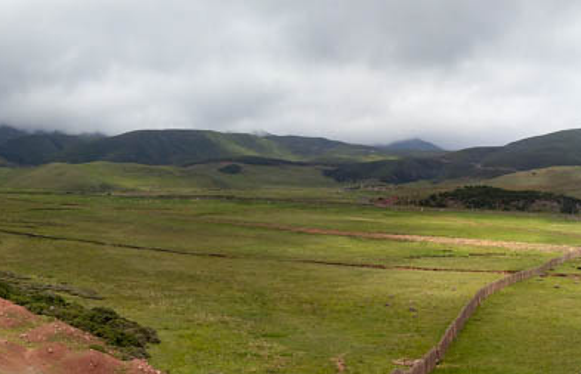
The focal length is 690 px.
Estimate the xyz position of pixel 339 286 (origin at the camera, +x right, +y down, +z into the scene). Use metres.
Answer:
(4.99, 10.12, 68.15)

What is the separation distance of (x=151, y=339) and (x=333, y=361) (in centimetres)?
1207

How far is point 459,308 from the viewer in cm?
5701

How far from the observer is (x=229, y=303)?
2289 inches

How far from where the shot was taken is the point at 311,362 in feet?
134

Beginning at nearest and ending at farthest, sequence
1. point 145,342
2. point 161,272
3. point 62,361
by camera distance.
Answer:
1. point 62,361
2. point 145,342
3. point 161,272

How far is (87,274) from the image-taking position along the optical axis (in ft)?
231

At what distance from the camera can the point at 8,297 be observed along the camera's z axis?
159 ft

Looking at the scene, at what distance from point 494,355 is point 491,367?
2.85 m

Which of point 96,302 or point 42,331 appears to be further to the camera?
point 96,302

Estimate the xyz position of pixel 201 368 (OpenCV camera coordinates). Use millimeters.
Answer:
(-5043, 10552, 39177)

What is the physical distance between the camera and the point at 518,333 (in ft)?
156

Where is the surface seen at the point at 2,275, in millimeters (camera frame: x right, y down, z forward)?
(-27026, 8575, 65865)

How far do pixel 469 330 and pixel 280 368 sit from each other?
1625 cm

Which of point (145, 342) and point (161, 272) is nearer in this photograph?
point (145, 342)

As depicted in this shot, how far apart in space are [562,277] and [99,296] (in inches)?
1869

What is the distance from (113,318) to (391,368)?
65.2 feet

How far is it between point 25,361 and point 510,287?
46.2 meters

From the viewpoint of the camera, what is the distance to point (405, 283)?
230 feet

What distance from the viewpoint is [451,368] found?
39431 millimetres

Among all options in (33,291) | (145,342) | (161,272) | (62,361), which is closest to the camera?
(62,361)

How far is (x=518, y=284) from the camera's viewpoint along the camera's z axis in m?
67.3

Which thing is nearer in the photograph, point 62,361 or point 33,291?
point 62,361
